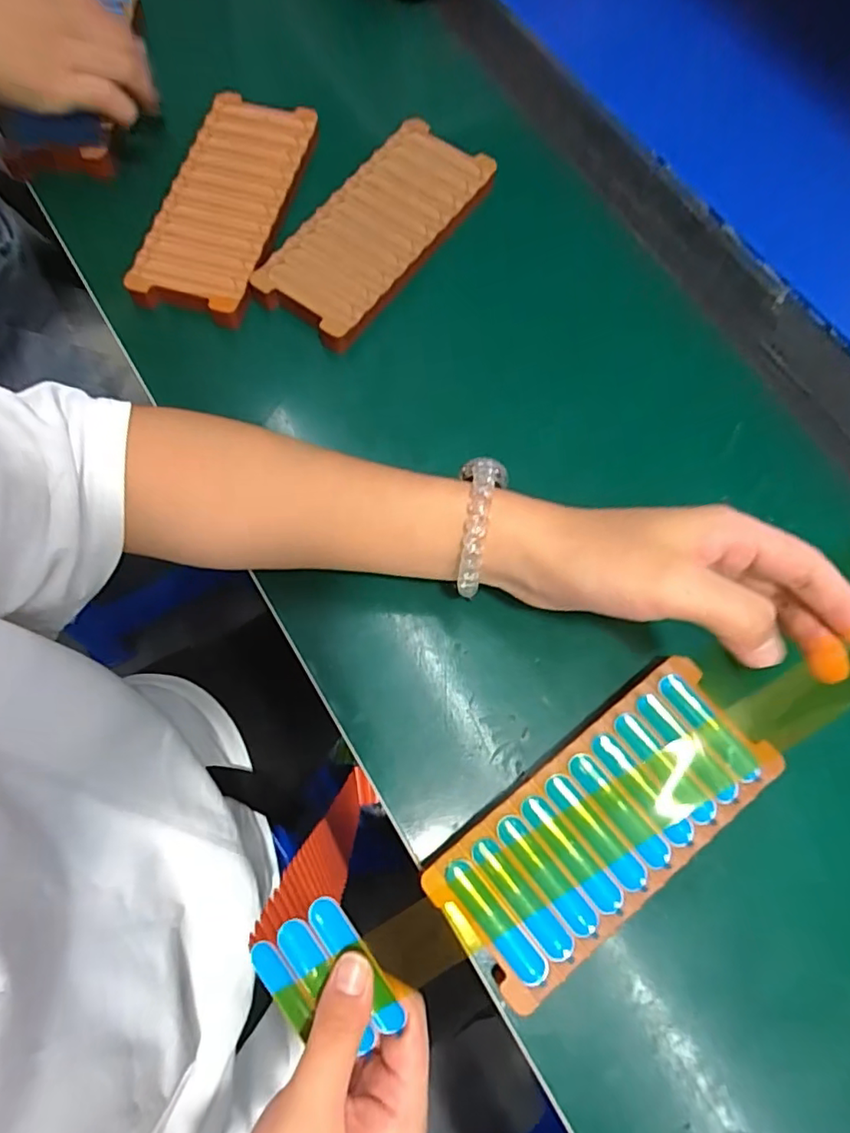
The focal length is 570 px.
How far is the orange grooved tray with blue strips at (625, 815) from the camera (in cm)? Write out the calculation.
Edges: (466, 953), (720, 709)
Real size: about 17.4 cm
Size in pixels = sqrt((720 - 466)^2 + (953 - 709)^2) = 352 px
Distance from the camera = focal length * real size / size in pixels = 570 * 17.4 / 352 = 28.2 cm
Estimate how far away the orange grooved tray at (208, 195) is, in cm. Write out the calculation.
Edges: (238, 94), (148, 307)
Real size: about 15.4 cm
Size in pixels = sqrt((238 - 148)^2 + (307 - 94)^2) = 231 px
Distance from the camera = focal length * real size / size in pixels = 570 * 15.4 / 231 = 38.0 cm
